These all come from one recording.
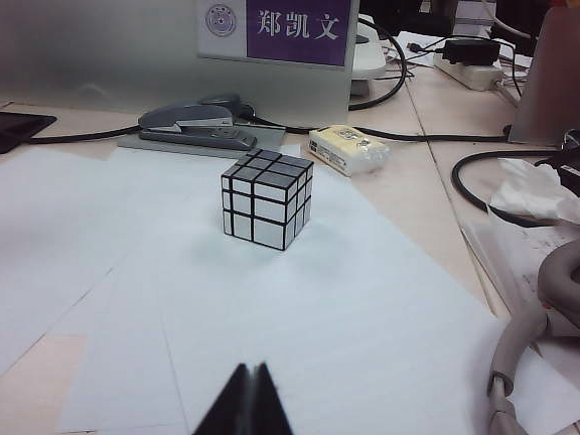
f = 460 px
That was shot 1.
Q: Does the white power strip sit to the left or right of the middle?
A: Right
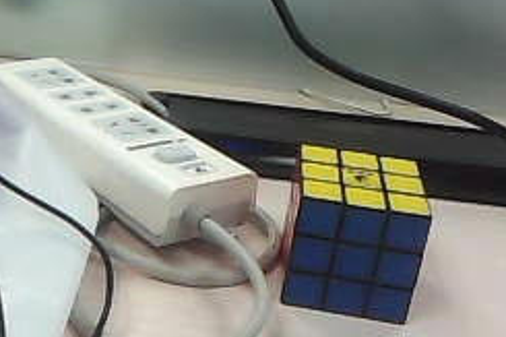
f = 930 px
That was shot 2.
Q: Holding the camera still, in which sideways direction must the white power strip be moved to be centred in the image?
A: Right
